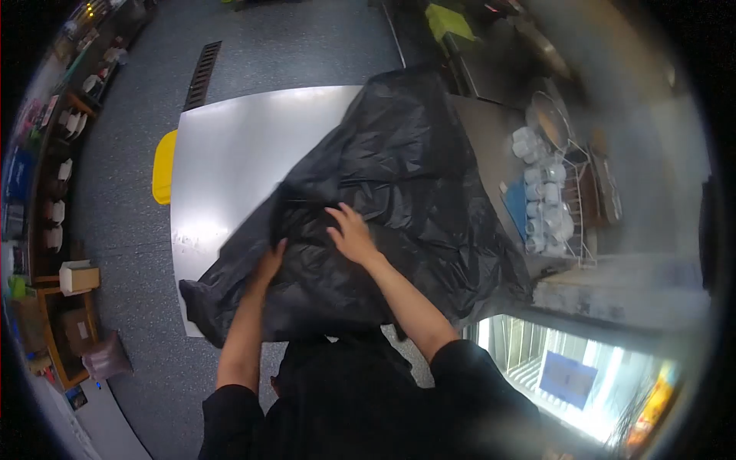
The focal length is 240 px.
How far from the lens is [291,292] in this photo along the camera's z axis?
64.4 centimetres

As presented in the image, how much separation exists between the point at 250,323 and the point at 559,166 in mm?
1114

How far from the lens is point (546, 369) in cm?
63.2

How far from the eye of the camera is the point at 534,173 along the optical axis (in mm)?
747

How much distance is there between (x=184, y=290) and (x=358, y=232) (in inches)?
18.15

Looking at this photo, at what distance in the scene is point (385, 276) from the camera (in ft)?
1.599

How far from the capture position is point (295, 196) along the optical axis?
0.623 m

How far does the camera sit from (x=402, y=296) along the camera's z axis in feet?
1.457

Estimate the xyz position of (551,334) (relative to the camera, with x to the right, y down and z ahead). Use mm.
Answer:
(963, 498, 782)

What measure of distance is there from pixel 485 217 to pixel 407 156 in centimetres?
35.2

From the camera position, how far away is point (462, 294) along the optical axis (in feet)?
2.277

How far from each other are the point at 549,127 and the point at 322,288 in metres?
1.456

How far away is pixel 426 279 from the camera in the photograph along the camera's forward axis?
693 millimetres

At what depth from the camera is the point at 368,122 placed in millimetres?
632

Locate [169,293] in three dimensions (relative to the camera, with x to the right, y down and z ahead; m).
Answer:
(-1.292, 0.413, 1.219)

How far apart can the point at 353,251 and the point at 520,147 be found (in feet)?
2.713

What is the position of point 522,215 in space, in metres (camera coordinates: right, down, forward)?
(0.684, -0.077, 0.796)
